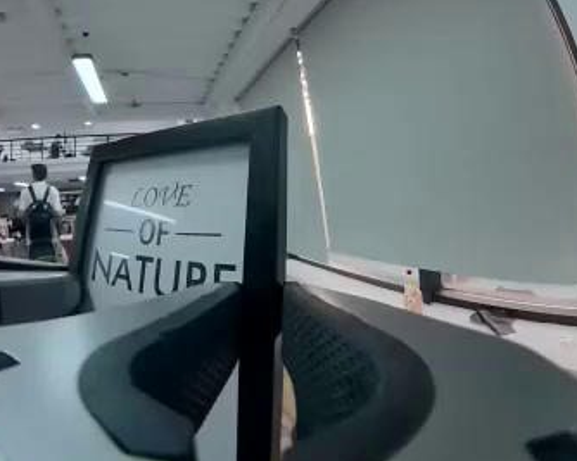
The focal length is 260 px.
Find the real distance, not the image one, between the spot at (412, 147) and the spot at (107, 12). Report lengths in cm. Reply in plain English.
They're about 314 cm apart.
the camera and the spot at (296, 242) more than 700 cm apart? True or false?
false
Roughly how far is the spot at (306, 156) from the spot at (123, 199) in the actual scene (cm)? Reply in plain English.
Best guess: 259 cm.
how much further is the spot at (306, 156) than the spot at (412, 147) from the cam
Report lengths in cm. Reply in plain English.
Something like 106 cm.
